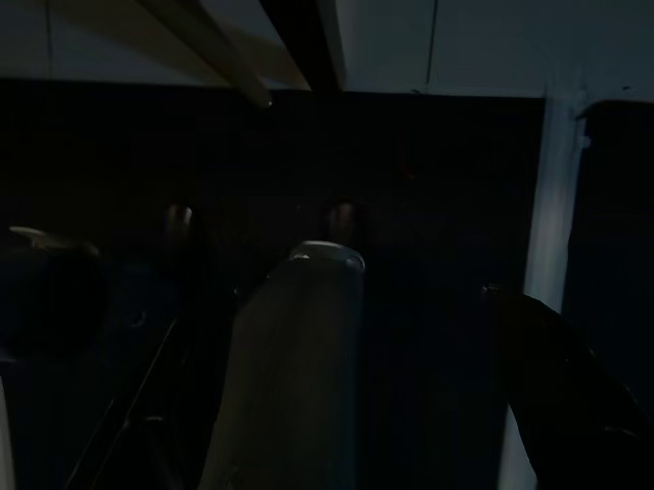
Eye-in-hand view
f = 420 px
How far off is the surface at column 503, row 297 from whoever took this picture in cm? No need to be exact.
Roughly 10 centimeters
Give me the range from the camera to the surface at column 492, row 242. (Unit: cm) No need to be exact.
Roughly 62 centimeters
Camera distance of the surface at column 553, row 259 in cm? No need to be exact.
Roughly 62 centimeters
